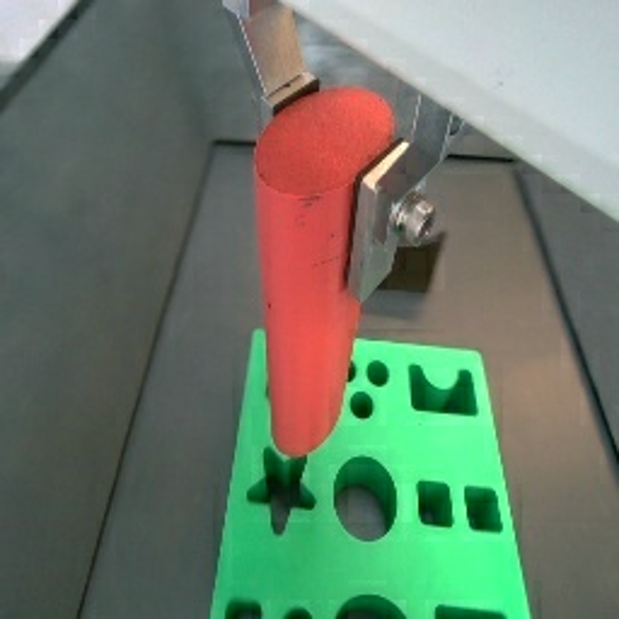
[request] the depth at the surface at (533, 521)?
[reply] 34.7 cm or so.
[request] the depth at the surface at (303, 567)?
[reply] 28.3 cm or so.
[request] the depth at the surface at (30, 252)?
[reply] 35.2 cm or so.
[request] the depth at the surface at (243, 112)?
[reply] 61.8 cm or so.
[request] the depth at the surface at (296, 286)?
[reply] 13.9 cm or so.
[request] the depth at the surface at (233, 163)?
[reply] 60.7 cm or so.
